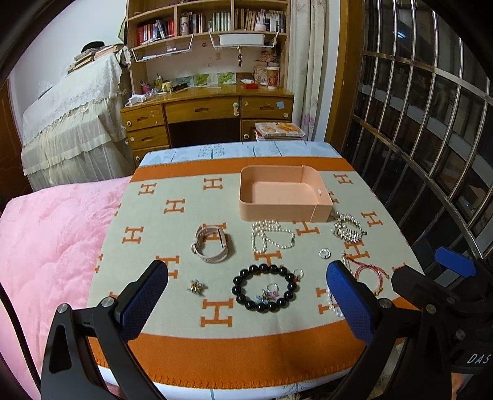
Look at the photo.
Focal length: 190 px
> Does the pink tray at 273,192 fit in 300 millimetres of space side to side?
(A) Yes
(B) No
A
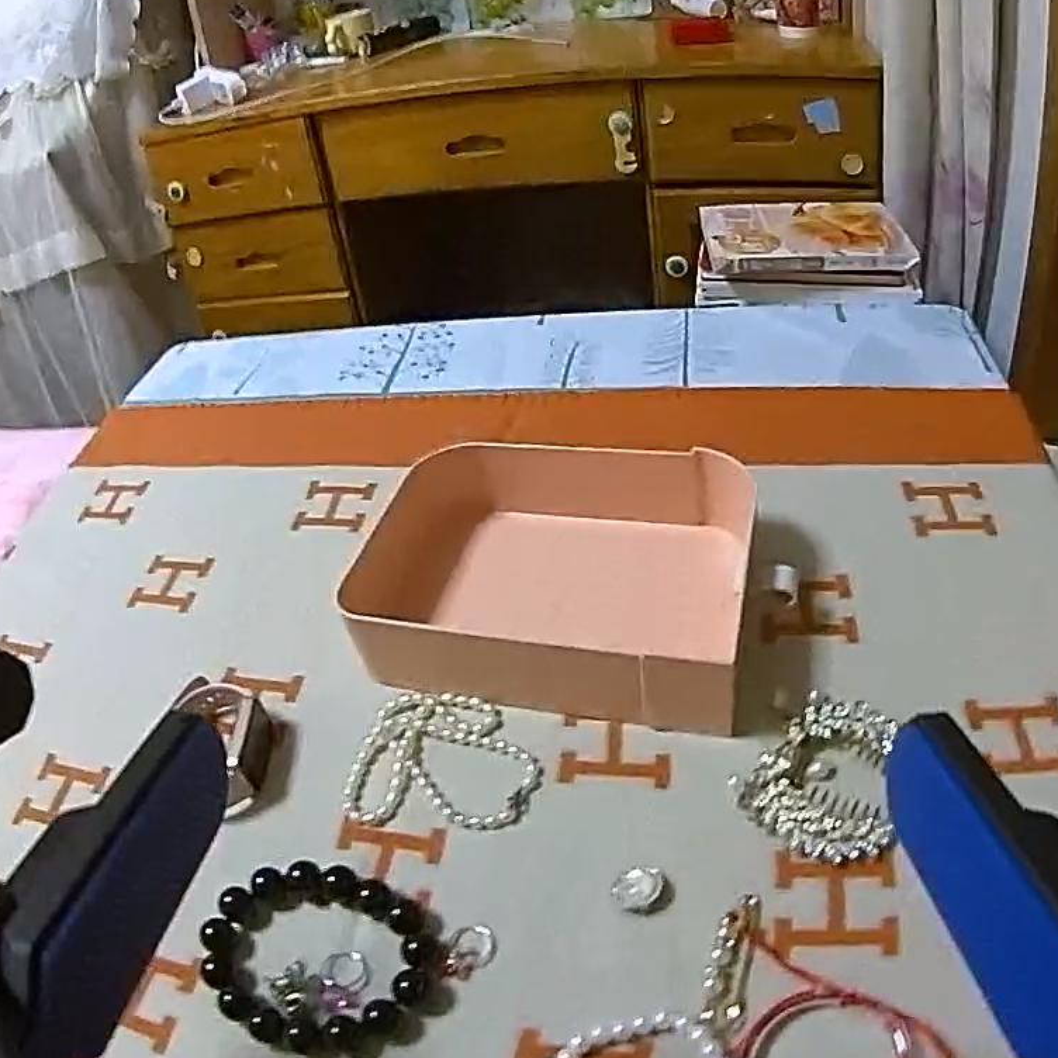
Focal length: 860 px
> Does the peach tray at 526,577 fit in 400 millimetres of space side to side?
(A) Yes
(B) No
A
